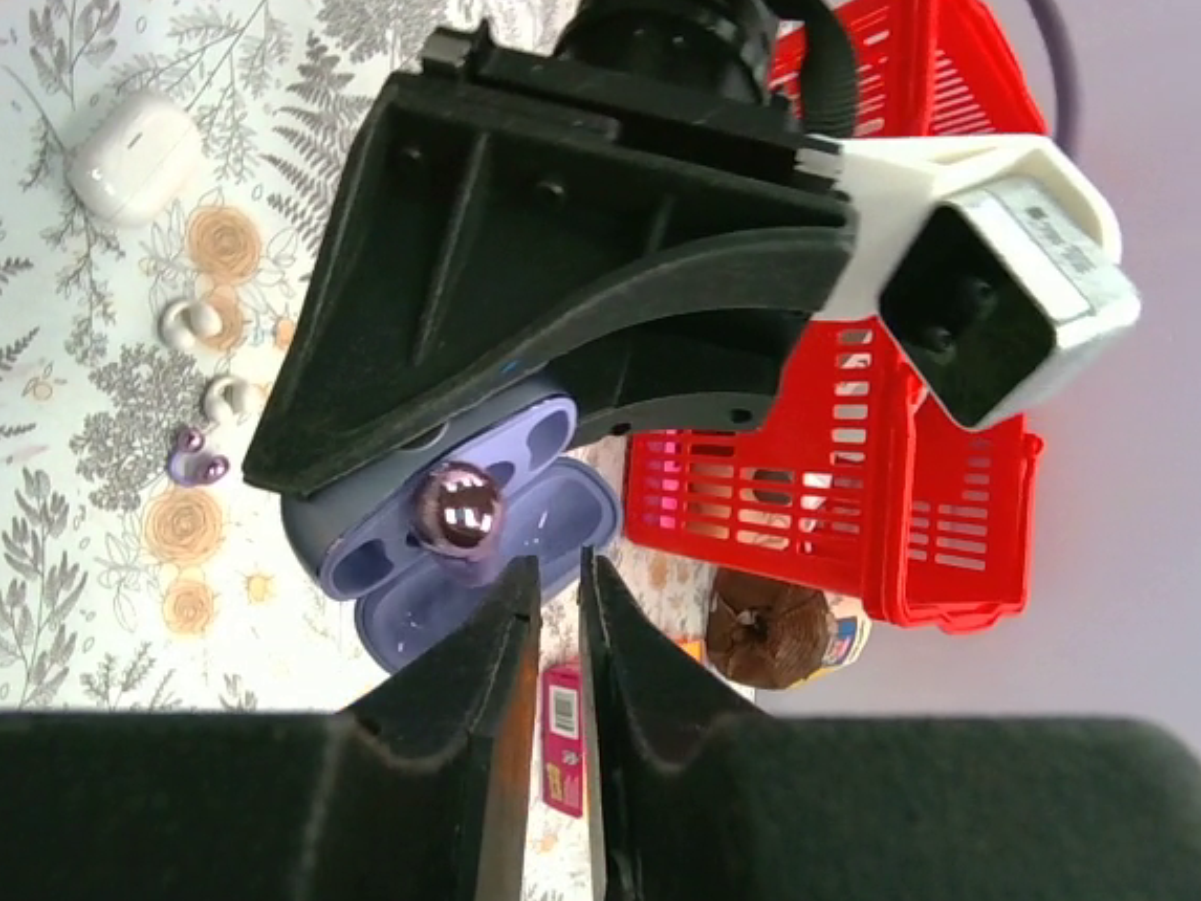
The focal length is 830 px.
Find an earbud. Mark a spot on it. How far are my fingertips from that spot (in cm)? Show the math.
Where the fingertips would meet: at (559, 570), depth ≈ 14.9 cm
Earbud: at (185, 323), depth ≈ 41.0 cm
Forward = object depth - fingertip depth = 41.0 - 14.9 = 26.1 cm
Right of the fingertips ≈ -19.0 cm
Down from the fingertips ≈ -8.9 cm
Straight-line distance = √(forward² + right² + down²) = √(26.1² + (-19.0)² + (-8.9)²) = 33.5 cm
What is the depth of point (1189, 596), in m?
0.64
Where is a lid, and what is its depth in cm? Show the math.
Location: (562, 512)
Edges: (374, 656), (610, 489)
Size in pixels = √((610 - 374)² + (656 - 489)²) = 289 px
Real size ≈ 6.2 cm
Distance = focal length × real size / size in pixels = 830 × 6.2 / 289 = 17.8 cm
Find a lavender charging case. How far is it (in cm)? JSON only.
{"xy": [348, 533], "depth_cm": 15.1}
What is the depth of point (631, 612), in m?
0.11
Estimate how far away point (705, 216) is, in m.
0.16
